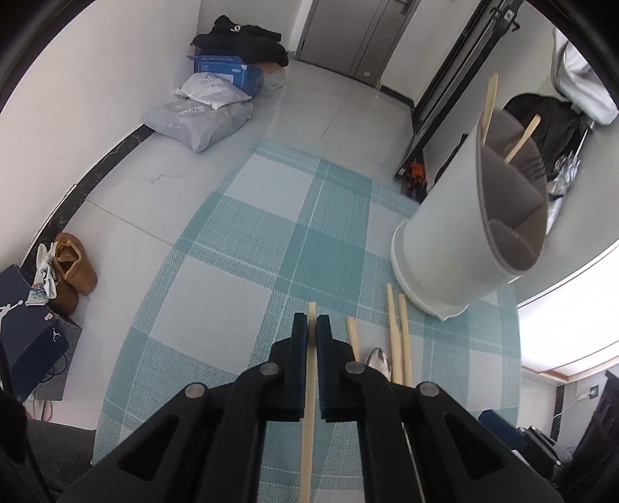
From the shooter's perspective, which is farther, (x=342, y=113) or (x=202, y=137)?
(x=342, y=113)

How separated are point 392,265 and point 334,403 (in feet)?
0.600

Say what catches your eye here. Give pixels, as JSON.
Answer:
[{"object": "dark shoebox", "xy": [27, 341]}, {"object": "pale wooden chopstick", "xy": [308, 426]}]

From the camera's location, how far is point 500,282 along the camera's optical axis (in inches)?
5.52

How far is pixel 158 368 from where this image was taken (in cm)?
12.8

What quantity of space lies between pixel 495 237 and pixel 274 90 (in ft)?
5.101

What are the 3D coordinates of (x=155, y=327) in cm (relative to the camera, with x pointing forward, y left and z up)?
(14.0, 11.0, -4.6)

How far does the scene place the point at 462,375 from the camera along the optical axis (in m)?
0.190

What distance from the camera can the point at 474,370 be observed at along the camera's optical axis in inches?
7.72

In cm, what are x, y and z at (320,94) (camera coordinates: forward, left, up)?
(132.7, -7.8, 114.9)

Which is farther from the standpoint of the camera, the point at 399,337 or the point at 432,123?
the point at 432,123

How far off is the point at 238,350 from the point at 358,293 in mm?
110

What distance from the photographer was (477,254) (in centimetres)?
13.5

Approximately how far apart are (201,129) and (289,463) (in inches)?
37.00

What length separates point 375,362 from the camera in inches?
6.79

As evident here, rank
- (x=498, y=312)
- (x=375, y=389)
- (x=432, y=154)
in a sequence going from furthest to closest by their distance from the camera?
(x=432, y=154) > (x=498, y=312) > (x=375, y=389)

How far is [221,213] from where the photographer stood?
200 millimetres

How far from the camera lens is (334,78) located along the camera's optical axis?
1.621 meters
